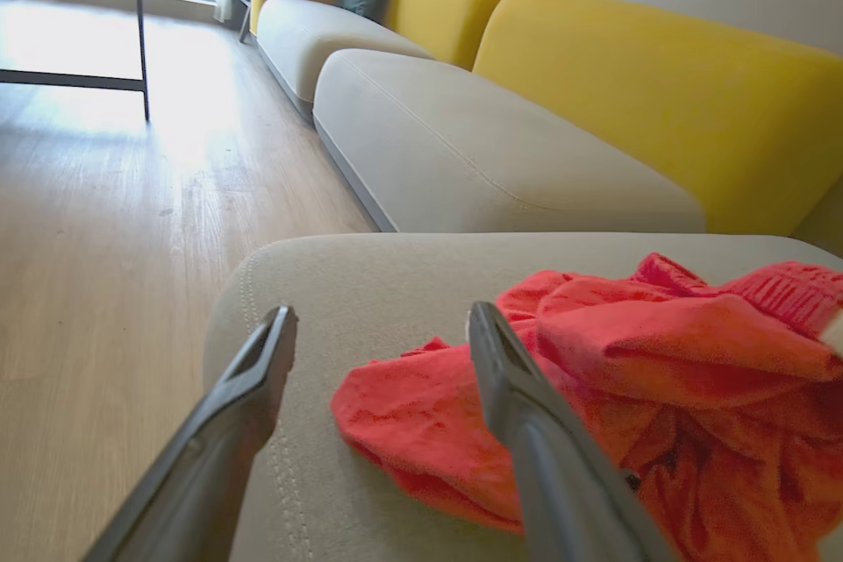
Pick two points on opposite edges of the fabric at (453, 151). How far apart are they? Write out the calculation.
Actual span ~ 96.6 cm
Opposite edges: (320, 129), (686, 192)
Span in the image = sqrt((686 - 320)**2 + (192 - 129)**2) = 371 px
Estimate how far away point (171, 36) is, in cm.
235.1
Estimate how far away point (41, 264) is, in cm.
78.6
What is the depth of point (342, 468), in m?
0.229
